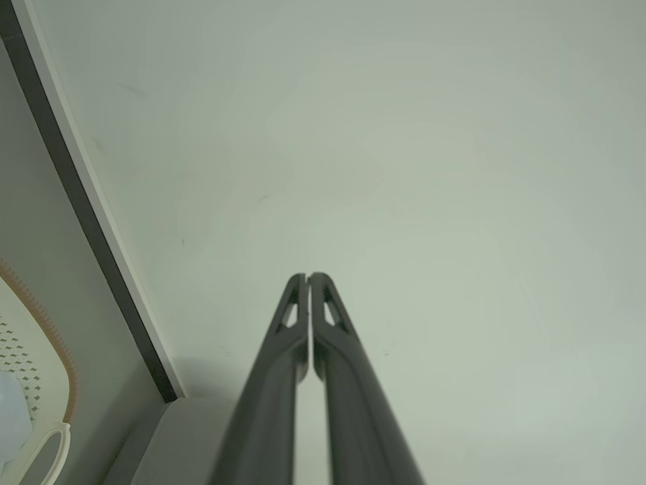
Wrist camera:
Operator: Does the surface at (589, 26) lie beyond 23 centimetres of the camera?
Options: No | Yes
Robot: Yes
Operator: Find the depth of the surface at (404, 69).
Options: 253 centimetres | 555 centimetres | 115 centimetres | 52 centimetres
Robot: 52 centimetres
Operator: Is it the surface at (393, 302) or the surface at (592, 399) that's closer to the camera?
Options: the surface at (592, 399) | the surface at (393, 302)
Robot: the surface at (393, 302)
